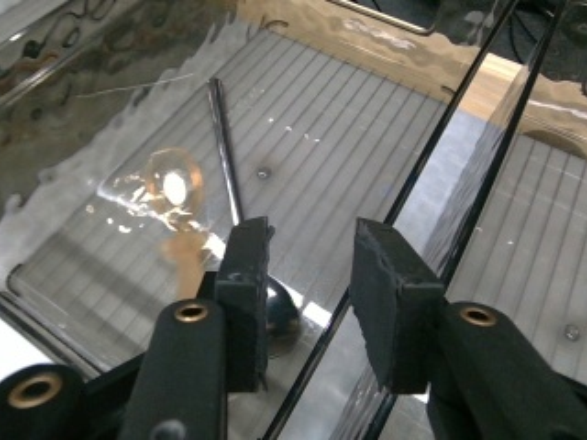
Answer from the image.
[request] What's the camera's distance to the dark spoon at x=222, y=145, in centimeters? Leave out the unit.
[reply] 24.0
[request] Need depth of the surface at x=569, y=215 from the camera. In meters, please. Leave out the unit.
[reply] 0.228
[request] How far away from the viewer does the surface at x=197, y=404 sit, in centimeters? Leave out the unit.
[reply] 5.0
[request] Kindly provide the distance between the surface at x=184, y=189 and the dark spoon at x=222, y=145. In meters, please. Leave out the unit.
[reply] 0.038
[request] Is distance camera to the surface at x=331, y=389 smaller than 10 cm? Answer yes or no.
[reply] no
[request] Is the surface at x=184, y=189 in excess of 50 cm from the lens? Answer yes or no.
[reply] no
